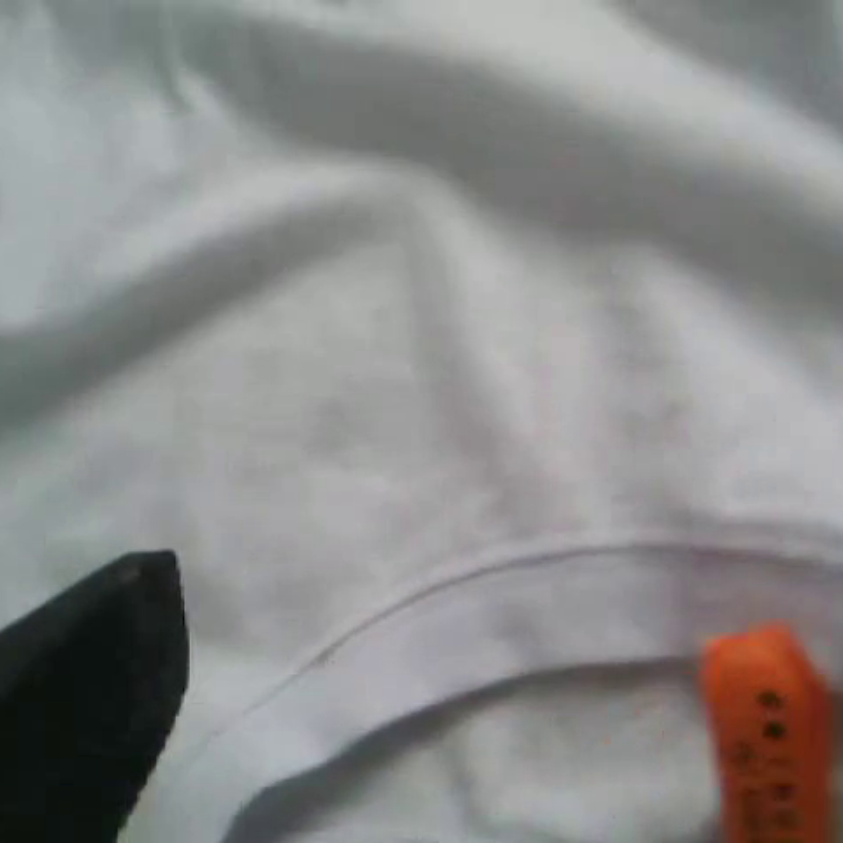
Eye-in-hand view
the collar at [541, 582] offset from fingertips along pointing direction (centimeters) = 3
